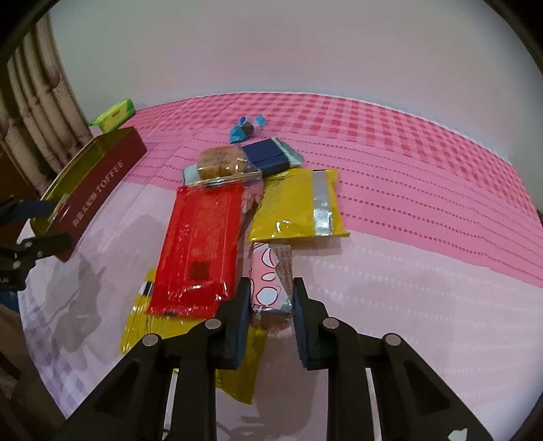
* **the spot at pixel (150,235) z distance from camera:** 185mm
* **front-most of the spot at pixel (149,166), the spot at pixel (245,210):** the spot at pixel (245,210)
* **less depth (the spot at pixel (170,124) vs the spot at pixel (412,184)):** the spot at pixel (412,184)
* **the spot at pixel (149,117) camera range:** 412mm
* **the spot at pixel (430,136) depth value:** 238mm
